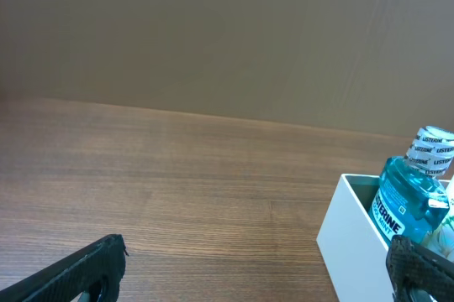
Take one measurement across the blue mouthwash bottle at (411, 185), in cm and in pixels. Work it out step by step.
Physical span ≈ 5.8 cm
Endpoints: (380, 175), (446, 196)
Apparent span = √((446 − 380)² + (196 − 175)²) = 69 px
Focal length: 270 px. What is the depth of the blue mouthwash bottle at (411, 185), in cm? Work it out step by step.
Depth = focal length × physical span / apparent span = 270 × 5.8 / 69 = 22.7 cm
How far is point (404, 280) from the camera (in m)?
0.084
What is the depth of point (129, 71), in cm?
55.0
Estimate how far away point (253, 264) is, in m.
0.292
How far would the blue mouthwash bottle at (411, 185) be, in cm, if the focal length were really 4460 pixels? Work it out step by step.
Depth = focal length × physical span / apparent span = 4460 × 5.8 / 69 = 374.9 cm
